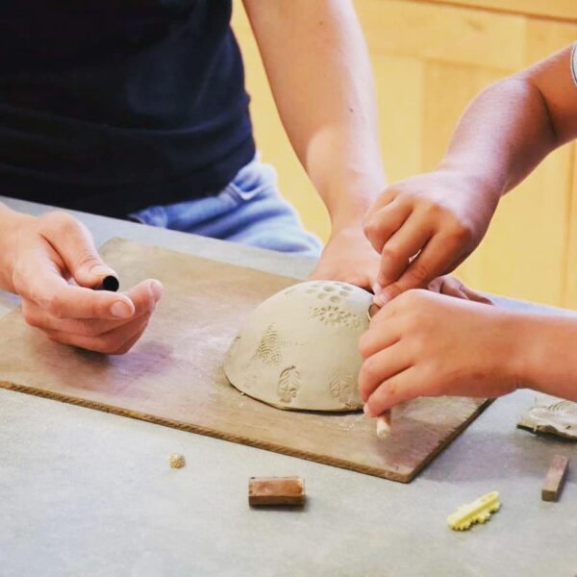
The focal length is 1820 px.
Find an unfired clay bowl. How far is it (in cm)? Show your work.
Pixel: (303, 348)
Endpoints: (241, 390), (370, 296)
Apparent size = sqrt((370 - 241)^2 + (390 - 296)^2) = 160 px
Actual size: about 14.3 cm
Distance from the camera = focal length * actual size / apparent size = 1820 * 14.3 / 160 = 162.7 cm
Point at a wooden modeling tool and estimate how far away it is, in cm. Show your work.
Pixel: (387, 413)
Endpoints: (373, 303), (385, 438)
Apparent size = sqrt((385 - 373)^2 + (438 - 303)^2) = 136 px
Actual size: about 11.3 cm
Distance from the camera = focal length * actual size / apparent size = 1820 * 11.3 / 136 = 151.2 cm
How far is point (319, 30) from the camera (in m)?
2.034
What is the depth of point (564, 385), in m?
1.459
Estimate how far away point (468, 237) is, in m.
1.606
